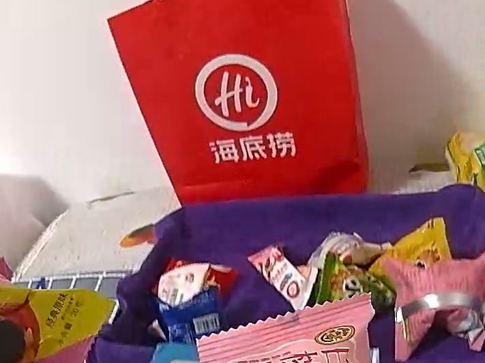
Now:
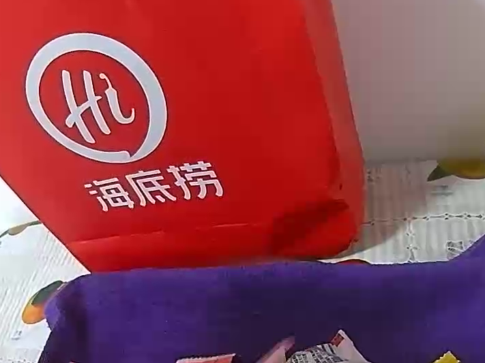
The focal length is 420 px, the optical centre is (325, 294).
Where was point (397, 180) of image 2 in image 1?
[389, 172]
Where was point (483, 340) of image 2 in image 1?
hidden
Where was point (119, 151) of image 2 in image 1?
[242, 123]
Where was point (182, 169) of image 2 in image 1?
[275, 137]
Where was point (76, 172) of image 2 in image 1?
[208, 135]
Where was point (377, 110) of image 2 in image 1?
[378, 130]
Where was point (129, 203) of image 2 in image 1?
[235, 158]
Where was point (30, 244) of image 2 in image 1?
[119, 206]
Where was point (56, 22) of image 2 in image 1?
[227, 47]
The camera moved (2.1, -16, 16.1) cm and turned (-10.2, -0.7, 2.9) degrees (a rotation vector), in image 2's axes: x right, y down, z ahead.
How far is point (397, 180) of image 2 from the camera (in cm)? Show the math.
In image 1: (389, 172)
Lens distortion: too large to triangulate
Estimated depth ≈ 32.2 cm
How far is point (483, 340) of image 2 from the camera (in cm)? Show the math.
In image 1: hidden, so can't triangulate
Estimated depth ≈ 21.8 cm
